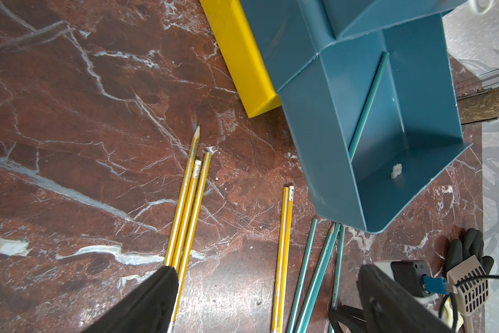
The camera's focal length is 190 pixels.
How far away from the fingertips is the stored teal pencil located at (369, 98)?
22.1 cm
